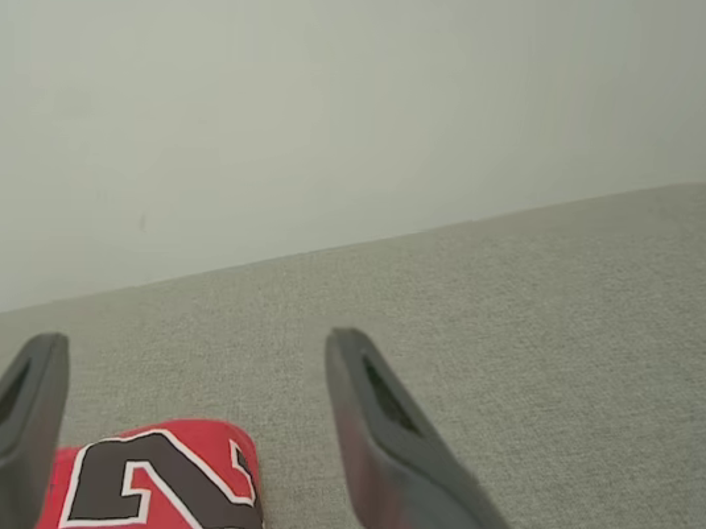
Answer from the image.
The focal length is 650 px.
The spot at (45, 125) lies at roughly 57 centimetres from the camera.
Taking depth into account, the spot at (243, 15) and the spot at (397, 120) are 16 centimetres apart.
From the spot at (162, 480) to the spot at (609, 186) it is 56 centimetres.
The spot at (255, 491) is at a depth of 23 centimetres.
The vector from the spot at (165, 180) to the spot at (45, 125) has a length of 12 centimetres.
